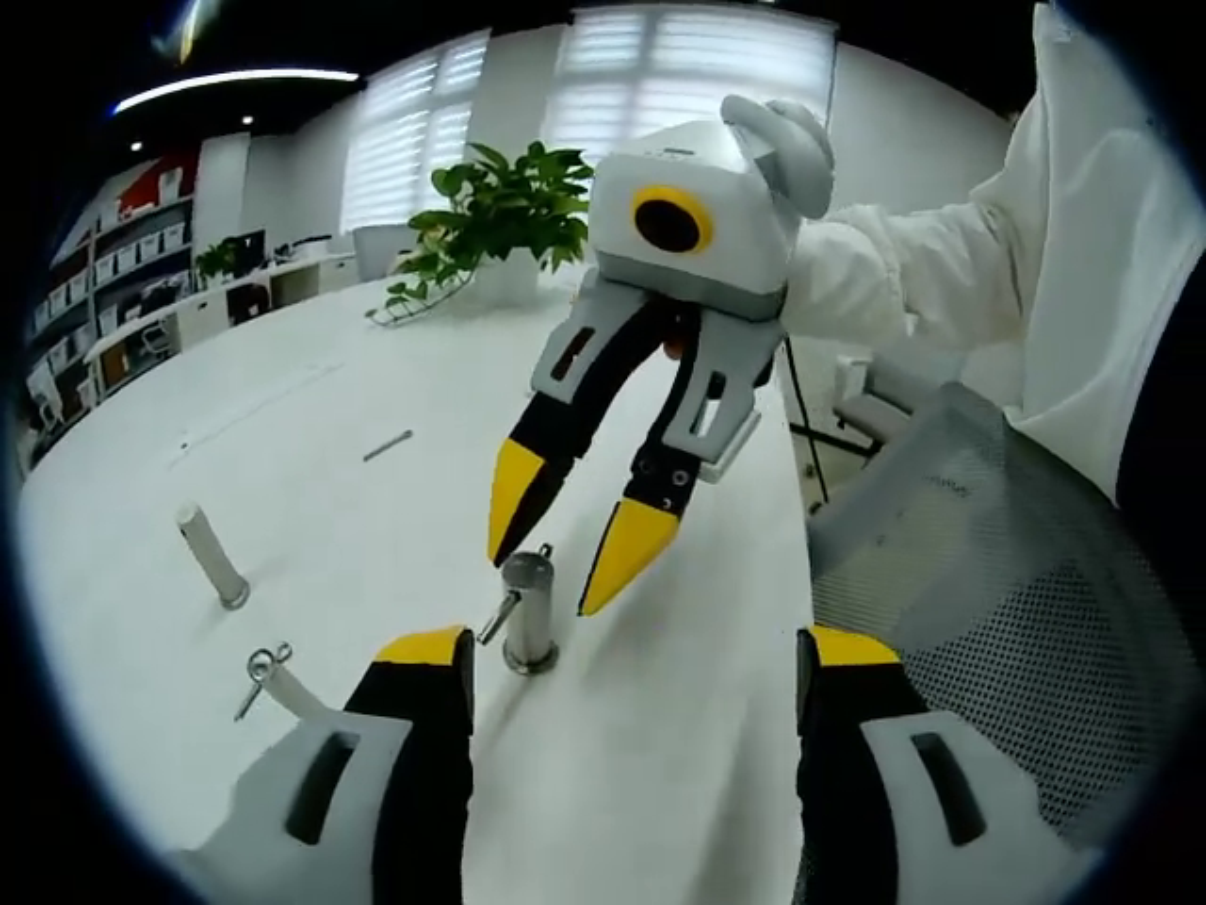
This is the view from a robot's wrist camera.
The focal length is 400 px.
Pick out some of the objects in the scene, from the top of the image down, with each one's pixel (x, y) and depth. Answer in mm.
1. green potted plant: [504, 219]; 629 mm
2. gray mesh chair: [375, 247]; 1195 mm
3. metal cylinder post: [530, 647]; 156 mm

